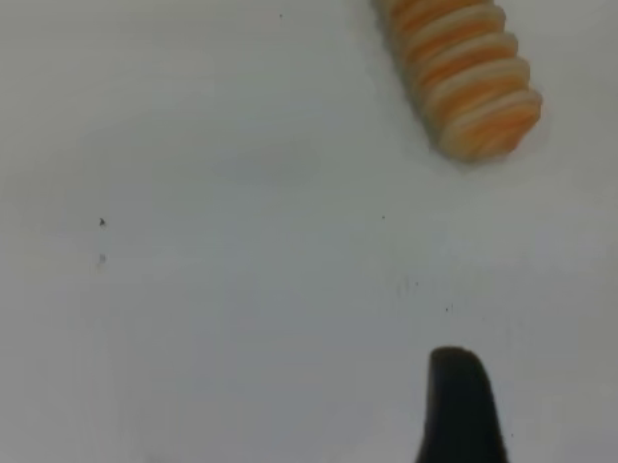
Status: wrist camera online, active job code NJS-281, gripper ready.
How long would a straight line from the spot at 324,217 to the bread located at 456,39 be?
Around 12 centimeters.
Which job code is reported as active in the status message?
NJS-281
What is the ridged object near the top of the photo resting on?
The ridged object is resting on a pale, flat surface.
In this photo, does the spot at 336,210 lie less than 20 centimeters from the point the shot was taken from? Reply YES or NO.
NO.
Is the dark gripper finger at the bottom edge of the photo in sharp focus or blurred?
Blurred
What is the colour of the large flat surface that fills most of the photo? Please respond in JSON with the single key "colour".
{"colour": "white"}
What's the z-distance of the spot at 372,254 from the camera?
It's 45 centimeters away.
